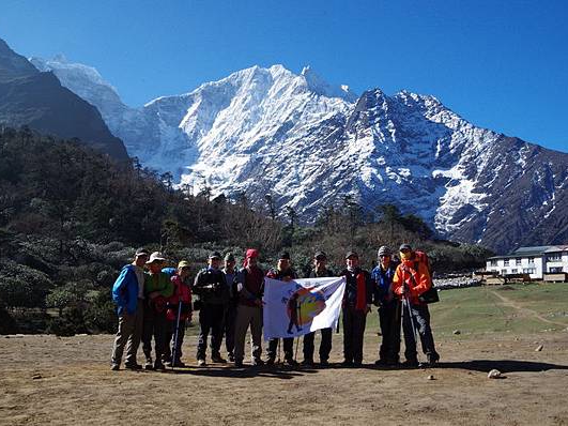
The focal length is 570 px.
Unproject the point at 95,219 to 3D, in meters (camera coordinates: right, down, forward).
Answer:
(-22.42, 0.83, 68.29)

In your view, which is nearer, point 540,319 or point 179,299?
point 179,299

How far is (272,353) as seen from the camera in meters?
9.22

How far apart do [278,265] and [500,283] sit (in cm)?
3980

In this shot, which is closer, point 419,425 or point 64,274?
point 419,425

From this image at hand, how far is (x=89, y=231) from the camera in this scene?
64843 mm

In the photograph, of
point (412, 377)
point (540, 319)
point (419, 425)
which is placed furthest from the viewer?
point (540, 319)

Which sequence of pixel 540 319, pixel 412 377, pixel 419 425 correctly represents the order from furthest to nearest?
pixel 540 319, pixel 412 377, pixel 419 425

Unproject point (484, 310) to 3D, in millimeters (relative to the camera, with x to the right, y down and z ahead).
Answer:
(8757, 4287, 24784)

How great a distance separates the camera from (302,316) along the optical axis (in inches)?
375

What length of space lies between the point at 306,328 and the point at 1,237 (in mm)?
42339

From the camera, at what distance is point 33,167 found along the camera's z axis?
80.3 m

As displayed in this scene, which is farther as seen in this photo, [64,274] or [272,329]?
[64,274]

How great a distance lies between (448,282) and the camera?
50681 millimetres

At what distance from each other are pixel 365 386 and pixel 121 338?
3.69m

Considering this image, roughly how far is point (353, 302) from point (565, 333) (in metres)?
7.57

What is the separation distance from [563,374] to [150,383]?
17.8 ft

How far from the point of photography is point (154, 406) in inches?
231

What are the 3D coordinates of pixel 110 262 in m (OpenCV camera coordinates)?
(-15.80, 4.54, 52.26)

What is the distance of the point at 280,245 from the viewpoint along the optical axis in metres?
76.5

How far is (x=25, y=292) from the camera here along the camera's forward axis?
3093 cm

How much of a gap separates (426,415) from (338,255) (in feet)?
184

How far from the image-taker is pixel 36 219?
6325 centimetres
